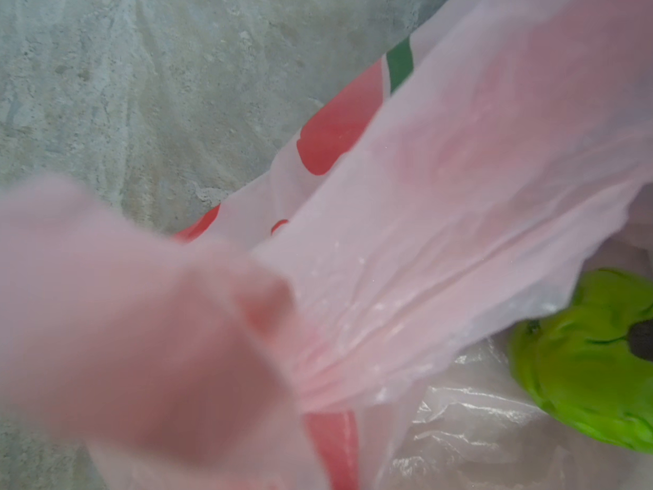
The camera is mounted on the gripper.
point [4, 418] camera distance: 6 inches.
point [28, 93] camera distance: 8 inches.
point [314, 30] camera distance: 8 inches.
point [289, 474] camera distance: 3 inches.
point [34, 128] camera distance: 8 inches.
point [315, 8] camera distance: 8 inches.
